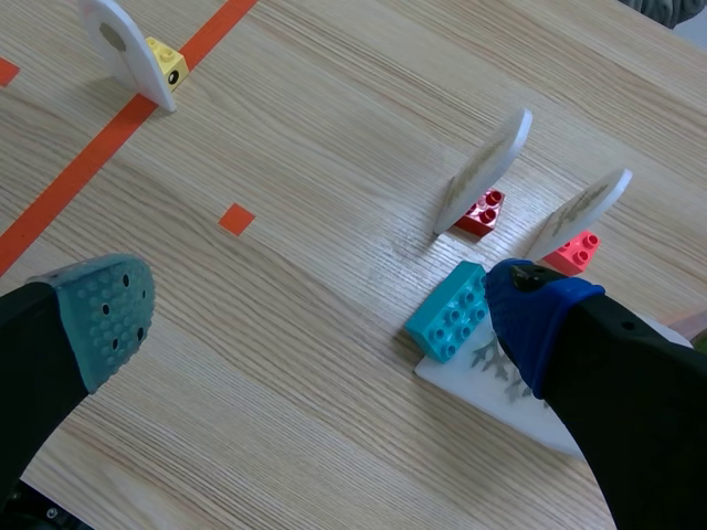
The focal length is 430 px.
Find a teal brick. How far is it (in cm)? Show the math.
Position in the image: (447, 317)
Edges: (422, 348), (484, 273)
Size in the image = √((484 − 422)² + (348 − 273)²) = 97 px
Actual size ≈ 6.6 cm
Distance from the camera = focal length × actual size ÷ size in the image = 430 × 6.6 ÷ 97 = 29.3 cm
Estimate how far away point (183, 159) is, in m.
0.329
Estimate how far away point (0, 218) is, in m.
0.300
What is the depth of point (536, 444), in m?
0.301
